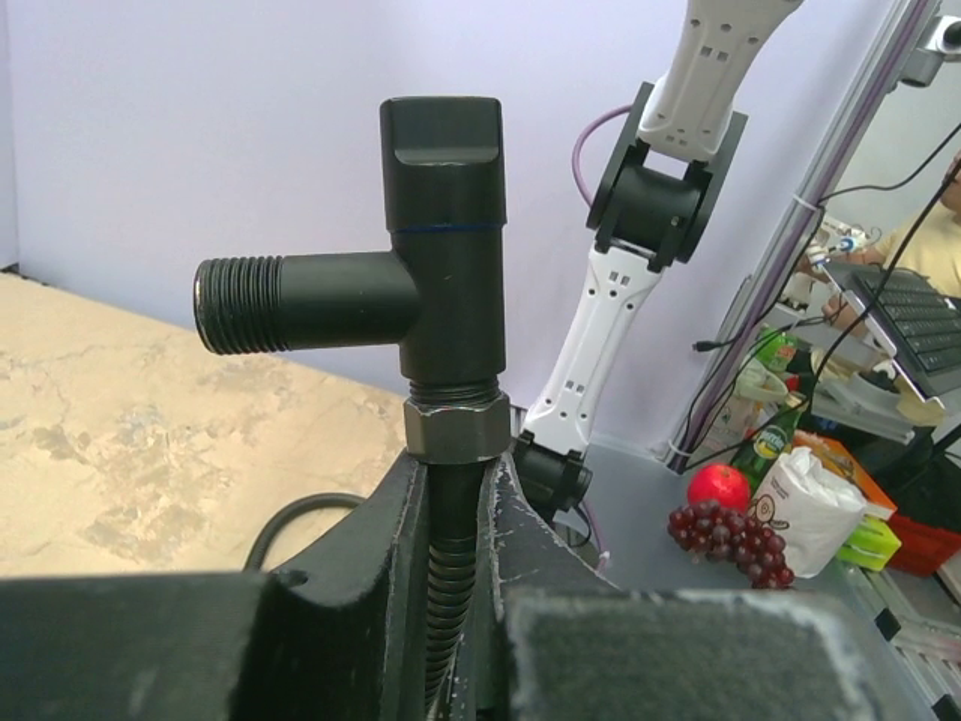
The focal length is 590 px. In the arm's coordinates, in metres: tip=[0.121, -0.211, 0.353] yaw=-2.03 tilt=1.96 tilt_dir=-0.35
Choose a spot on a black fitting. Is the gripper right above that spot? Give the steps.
Black fitting: pixel (349, 299)
Where the gripper would land: (457, 461)
Gap right in the picture ≈ -0.032 m
Gap up in the picture ≈ -0.011 m (measured in the arm's xy plane; from this camera angle, the point appears above the landing spot)
Picture right, in the arm's axes = (cos(yaw), sin(yaw)) = (cos(-2.03), sin(-2.03)) = (-0.443, -0.896)
Picture up, in the arm's axes = (-sin(yaw), cos(yaw)) = (0.896, -0.443)
Move = gap right × picture right + gap up × picture up = -0.032 × (-0.443, -0.896) + (-0.011) × (0.896, -0.443) = (0.004, 0.034) m
Goal = tip + move = (0.121, -0.211) + (0.004, 0.034) = (0.125, -0.177) m
Length of the move = √(0.004² + 0.034²) = 0.034 m
Lined up (within 0.02 m)? 0.034 ≥ 0.02, so no
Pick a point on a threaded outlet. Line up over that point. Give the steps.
Threaded outlet: pixel (234, 289)
Where the gripper would land: (457, 461)
Gap right in the picture ≈ -0.054 m
Gap up in the picture ≈ -0.015 m (measured in the arm's xy plane; from this camera angle, the point appears above the landing spot)
Picture right, in the arm's axes = (cos(yaw), sin(yaw)) = (cos(-2.03), sin(-2.03)) = (-0.443, -0.896)
Picture up, in the arm's axes = (-sin(yaw), cos(yaw)) = (0.896, -0.443)
Move = gap right × picture right + gap up × picture up = -0.054 × (-0.443, -0.896) + (-0.015) × (0.896, -0.443) = (0.010, 0.055) m
Goal = tip + move = (0.121, -0.211) + (0.010, 0.055) = (0.131, -0.156) m
Length of the move = √(0.010² + 0.055²) = 0.056 m
Lined up before the move (within 0.02 m)? 0.056 ≥ 0.02, so no
